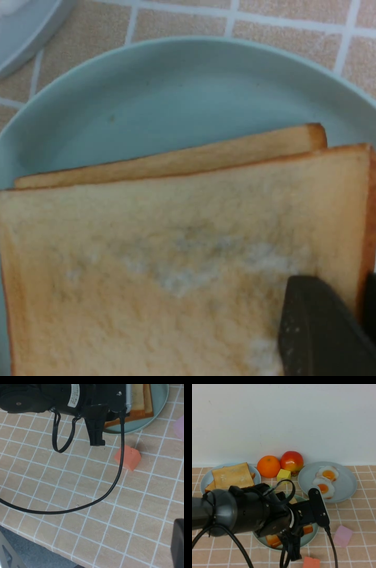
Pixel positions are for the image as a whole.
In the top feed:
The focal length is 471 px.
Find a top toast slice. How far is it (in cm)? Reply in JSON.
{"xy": [183, 251], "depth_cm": 12.2}
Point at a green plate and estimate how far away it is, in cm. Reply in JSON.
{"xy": [183, 78], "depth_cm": 17.0}
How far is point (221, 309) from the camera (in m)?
0.12
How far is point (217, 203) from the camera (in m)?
0.12
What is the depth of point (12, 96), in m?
0.22
